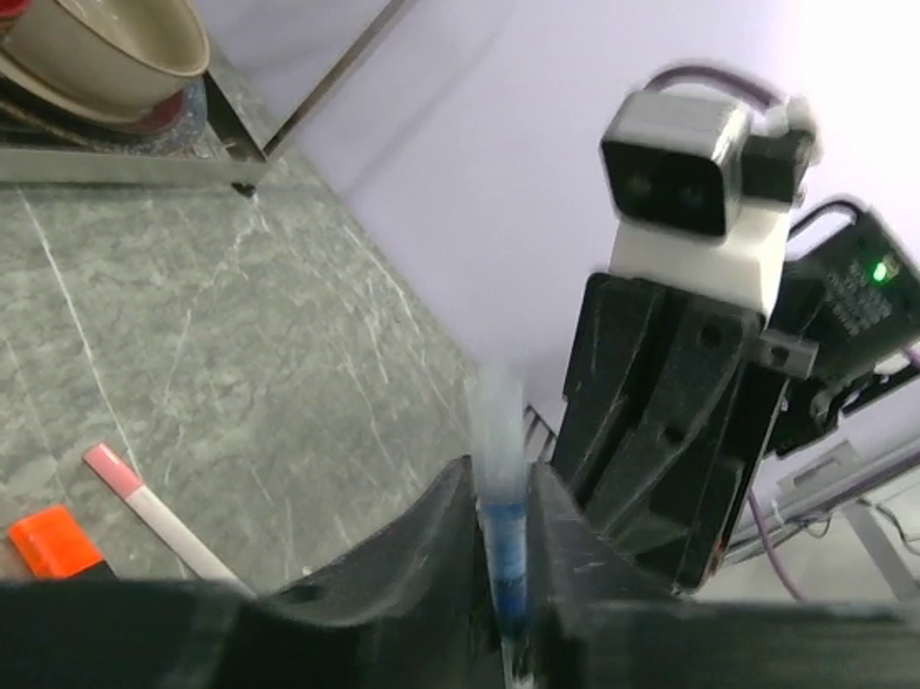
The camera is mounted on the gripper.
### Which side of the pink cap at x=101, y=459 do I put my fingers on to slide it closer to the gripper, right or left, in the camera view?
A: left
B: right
A

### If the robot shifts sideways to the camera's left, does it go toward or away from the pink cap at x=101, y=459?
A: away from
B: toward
B

